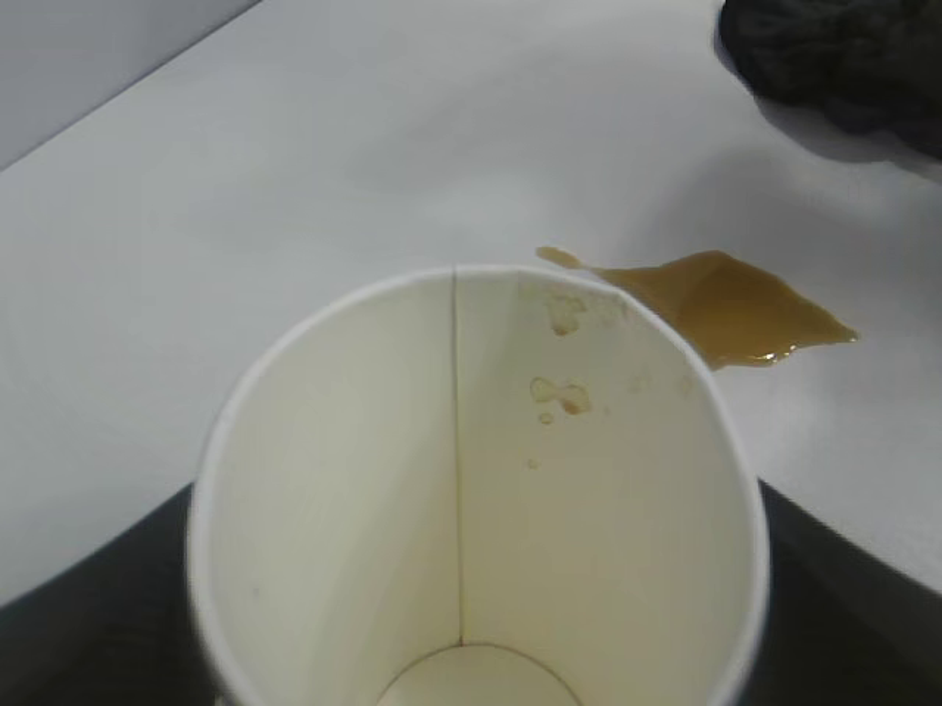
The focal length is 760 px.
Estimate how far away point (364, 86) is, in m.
0.322
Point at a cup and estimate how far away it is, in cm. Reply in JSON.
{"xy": [471, 516], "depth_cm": 14.4}
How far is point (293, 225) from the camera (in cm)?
28.2
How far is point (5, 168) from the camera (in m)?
0.303
